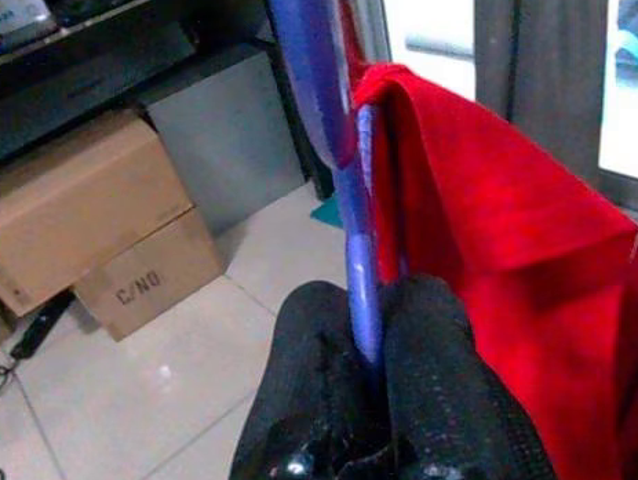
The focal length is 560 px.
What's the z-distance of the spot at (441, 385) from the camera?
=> 6.3 cm
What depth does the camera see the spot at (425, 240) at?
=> 16.3 cm
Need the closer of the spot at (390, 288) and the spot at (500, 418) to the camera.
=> The spot at (500, 418)
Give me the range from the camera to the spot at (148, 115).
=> 129.1 cm
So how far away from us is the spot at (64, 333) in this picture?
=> 138.4 cm
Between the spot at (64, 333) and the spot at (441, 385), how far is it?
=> 148.6 cm
